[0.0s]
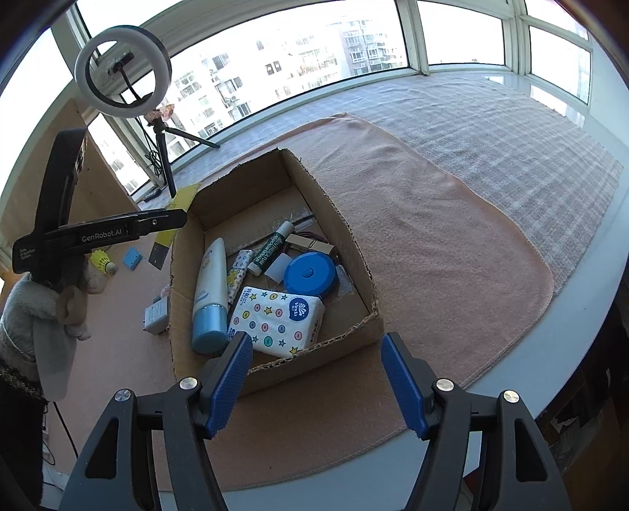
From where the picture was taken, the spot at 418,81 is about 0.515 metres away.
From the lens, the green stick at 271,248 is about 0.259 metres away.
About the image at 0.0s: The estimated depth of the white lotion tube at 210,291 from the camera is 0.208 metres.
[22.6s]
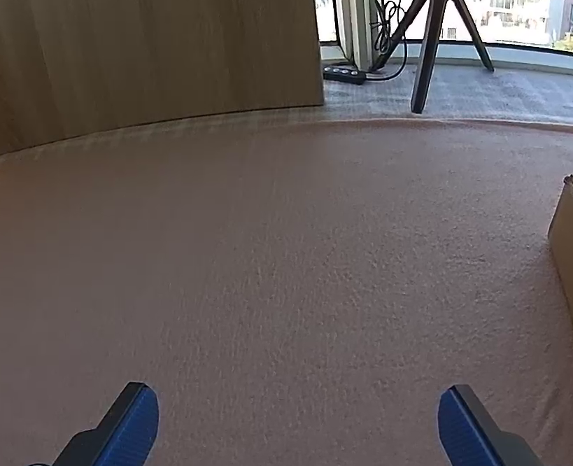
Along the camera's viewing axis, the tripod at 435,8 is 0.441 metres out.
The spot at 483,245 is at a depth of 0.321 metres.
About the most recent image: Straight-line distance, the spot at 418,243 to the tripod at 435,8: 0.306 metres.
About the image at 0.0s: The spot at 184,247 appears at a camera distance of 0.262 metres.
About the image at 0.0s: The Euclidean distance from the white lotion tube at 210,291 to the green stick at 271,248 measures 0.083 metres.
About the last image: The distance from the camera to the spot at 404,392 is 0.245 metres.
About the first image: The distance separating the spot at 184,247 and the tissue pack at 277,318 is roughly 0.163 metres.
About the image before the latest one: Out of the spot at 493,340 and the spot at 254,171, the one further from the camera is the spot at 254,171.
